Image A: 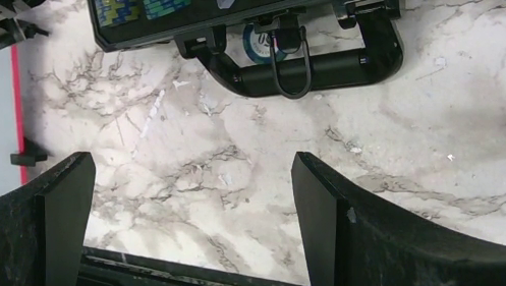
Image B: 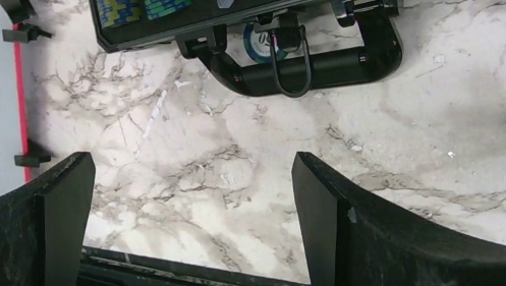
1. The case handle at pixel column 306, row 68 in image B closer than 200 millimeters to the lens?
No
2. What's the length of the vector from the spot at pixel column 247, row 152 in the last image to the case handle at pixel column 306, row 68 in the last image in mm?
104
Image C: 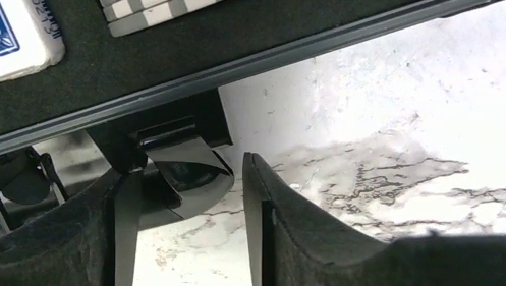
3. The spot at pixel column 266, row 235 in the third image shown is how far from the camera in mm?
88
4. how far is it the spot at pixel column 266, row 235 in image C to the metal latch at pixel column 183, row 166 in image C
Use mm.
48
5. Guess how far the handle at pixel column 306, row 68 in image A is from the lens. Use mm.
296
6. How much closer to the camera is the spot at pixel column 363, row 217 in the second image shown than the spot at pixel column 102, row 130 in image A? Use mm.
368
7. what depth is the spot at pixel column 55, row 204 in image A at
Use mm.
109
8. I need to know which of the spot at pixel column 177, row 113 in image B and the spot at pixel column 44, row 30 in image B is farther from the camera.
spot at pixel column 44, row 30 in image B
